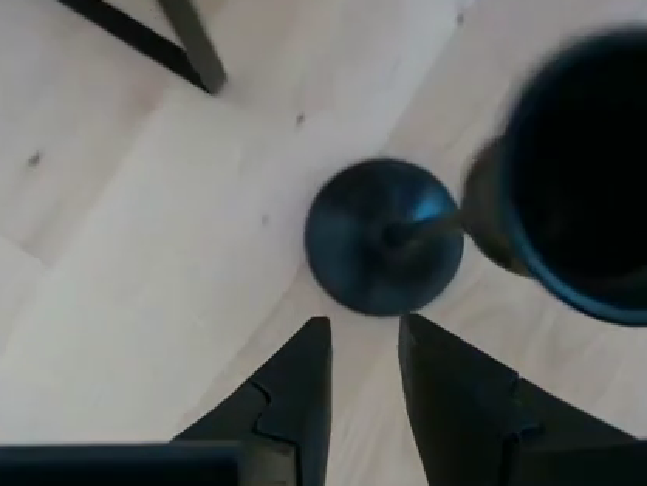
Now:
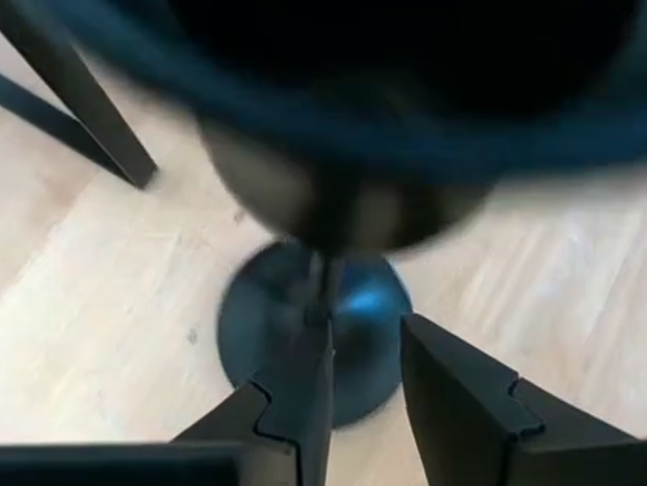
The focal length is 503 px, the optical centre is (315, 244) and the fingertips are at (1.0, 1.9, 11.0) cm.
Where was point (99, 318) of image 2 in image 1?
[188, 206]
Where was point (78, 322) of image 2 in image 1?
[170, 210]
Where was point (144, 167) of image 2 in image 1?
[217, 74]
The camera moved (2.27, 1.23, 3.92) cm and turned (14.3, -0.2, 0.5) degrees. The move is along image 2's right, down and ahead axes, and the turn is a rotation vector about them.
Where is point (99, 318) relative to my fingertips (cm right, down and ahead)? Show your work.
Match in image 1: (188, 206)
Lens distortion: small
Without the rotation = (188, 206) rotated by (-14.3, 0.2, -0.5) degrees = (188, 334)
Disparity in x = 188 - 99 = 89 px
Pixels from centre = 188 - 315 = -127 px
Depth = (focal length * move right - pixels from centre * move ahead) / disparity = (503 * 2.27 - (-127) * 3.92) / 89 = (1141.81 - (-497.84)) / 89 = 1639.65 / 89 = 18.4 cm
Right of the camera = (x - centre x) * depth / focal length = (99 - 315) * 18.4 / 503 = -7.9 cm
Down from the camera = (y - centre y) * depth / focal length = (318 - 244) * 18.4 / 503 = 2.7 cm
From the fingertips = (right, down, depth) - fingertips = (-7.9, 2.7, 18.4) - (1.0, 1.9, 11.0) = (-8.9, 0.8, 7.4) cm
Would the fingertips close on that exact spot? no
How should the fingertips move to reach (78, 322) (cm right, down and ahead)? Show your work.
Match in image 1: (170, 210)
Lens distortion: small
Without the rotation = (170, 210) rotated by (-14.3, 0.2, -0.5) degrees = (170, 338)
Disparity in x = 170 - 78 = 92 px
Pixels from centre = 170 - 315 = -145 px
Depth = (focal length * move right - pixels from centre * move ahead) / disparity = (503 * 2.27 - (-145) * 3.92) / 92 = (1141.81 - (-568.4)) / 92 = 1710.21 / 92 = 18.6 cm
Right of the camera = (x - centre x) * depth / focal length = (78 - 315) * 18.6 / 503 = -8.8 cm
Down from the camera = (y - centre y) * depth / focal length = (322 - 244) * 18.6 / 503 = 2.9 cm
From the fingertips = (right, down, depth) - fingertips = (-8.8, 2.9, 18.6) - (1.0, 1.9, 11.0) = (-9.8, 1.0, 7.6) cm
Would the fingertips close on that exact spot? no
